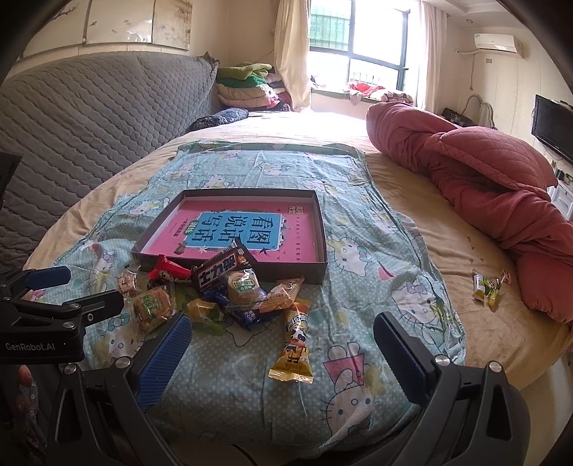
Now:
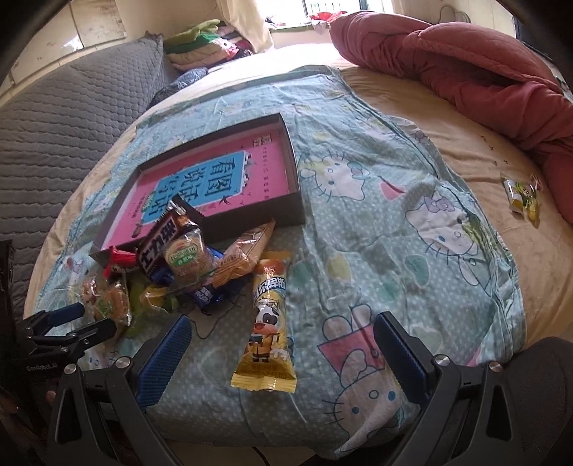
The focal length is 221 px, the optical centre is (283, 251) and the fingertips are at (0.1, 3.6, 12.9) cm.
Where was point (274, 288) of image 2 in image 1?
[303, 320]
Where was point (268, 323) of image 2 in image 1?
[300, 340]
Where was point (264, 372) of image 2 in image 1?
[292, 370]
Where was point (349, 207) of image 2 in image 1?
[354, 280]
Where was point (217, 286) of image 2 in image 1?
[262, 312]
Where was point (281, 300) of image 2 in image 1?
[306, 329]
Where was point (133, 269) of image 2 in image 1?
[183, 280]
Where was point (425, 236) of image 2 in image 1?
[401, 308]
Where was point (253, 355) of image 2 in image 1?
[288, 358]
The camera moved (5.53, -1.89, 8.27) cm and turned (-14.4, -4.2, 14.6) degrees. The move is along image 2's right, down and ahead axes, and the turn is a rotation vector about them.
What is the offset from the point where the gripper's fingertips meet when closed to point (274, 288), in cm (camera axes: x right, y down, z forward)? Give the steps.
In image 1: (303, 320)
Lens distortion: small
Corrected for the turn = (303, 320) rotated by (14.4, 4.2, -14.6) degrees = (328, 254)
Disparity in x = 328 - 274 = 54 px
Pixels from centre = 328 - 283 = 45 px
Depth = (focal length * move right - pixels from centre * move ahead) / disparity = (221 * 5.53 - 45 * 8.27) / 54 = (1222.13 - 372.15) / 54 = 849.98 / 54 = 15.7 cm
Right of the camera = (x - centre x) * depth / focal length = (274 - 283) * 15.7 / 221 = -0.6 cm
Down from the camera = (y - centre y) * depth / focal length = (288 - 251) * 15.7 / 221 = 2.6 cm
Offset = (right, down, depth) - fingertips = (-0.6, 2.6, 15.7) - (0.1, 3.6, 12.9) = (-0.7, -1.0, 2.8) cm
Between the fingers? no
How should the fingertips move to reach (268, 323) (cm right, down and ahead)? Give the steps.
In image 1: (300, 340)
Lens distortion: small
Corrected for the turn = (300, 340) rotated by (14.4, 4.2, -14.6) degrees = (329, 273)
Disparity in x = 329 - 268 = 61 px
Pixels from centre = 329 - 283 = 46 px
Depth = (focal length * move right - pixels from centre * move ahead) / disparity = (221 * 5.53 - 46 * 8.27) / 61 = (1222.13 - 380.42) / 61 = 841.71 / 61 = 13.8 cm
Right of the camera ~ -1.0 cm
Down from the camera ~ 4.7 cm
Offset = (right, down, depth) - fingertips = (-1.0, 4.7, 13.8) - (0.1, 3.6, 12.9) = (-1.1, 1.1, 0.9) cm
Between the fingers? maybe
